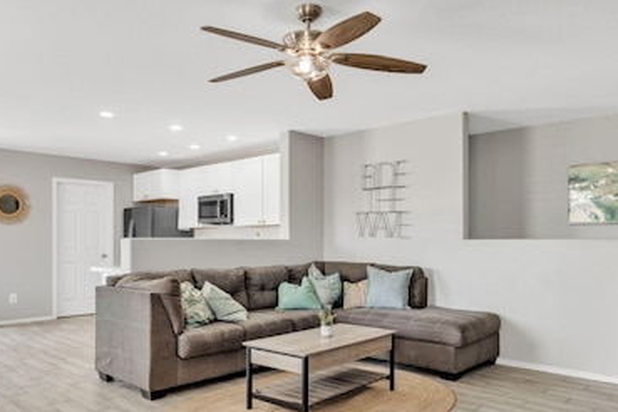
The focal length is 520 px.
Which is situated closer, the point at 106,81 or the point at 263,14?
the point at 263,14

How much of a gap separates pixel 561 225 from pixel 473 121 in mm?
1449

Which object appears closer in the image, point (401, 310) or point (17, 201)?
point (401, 310)

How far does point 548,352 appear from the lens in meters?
4.63

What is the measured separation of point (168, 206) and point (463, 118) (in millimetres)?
4628

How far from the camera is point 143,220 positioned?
7.86 metres

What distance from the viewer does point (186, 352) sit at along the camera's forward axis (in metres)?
3.80

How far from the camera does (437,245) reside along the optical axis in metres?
5.43

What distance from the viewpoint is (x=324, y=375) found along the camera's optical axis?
4.11 m

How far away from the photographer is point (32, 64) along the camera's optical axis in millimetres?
3761

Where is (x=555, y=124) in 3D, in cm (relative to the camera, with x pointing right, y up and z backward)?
(261, 85, -565)

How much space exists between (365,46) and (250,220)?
360 centimetres

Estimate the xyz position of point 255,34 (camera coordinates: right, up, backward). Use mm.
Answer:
(-333, 1039, -3254)

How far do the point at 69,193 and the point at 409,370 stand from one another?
5799 mm

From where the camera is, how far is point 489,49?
11.7 ft

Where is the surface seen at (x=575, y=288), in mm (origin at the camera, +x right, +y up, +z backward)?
(2332, -739, -4538)

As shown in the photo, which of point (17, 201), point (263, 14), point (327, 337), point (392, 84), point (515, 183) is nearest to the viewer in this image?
point (263, 14)

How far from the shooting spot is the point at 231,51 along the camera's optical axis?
3.53m

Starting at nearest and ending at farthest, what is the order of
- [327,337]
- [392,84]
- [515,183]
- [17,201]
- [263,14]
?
1. [263,14]
2. [327,337]
3. [392,84]
4. [515,183]
5. [17,201]

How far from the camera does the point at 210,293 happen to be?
14.6ft

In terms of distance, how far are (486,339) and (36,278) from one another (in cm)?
607

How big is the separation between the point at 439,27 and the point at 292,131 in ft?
10.1

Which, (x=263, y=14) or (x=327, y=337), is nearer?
(x=263, y=14)
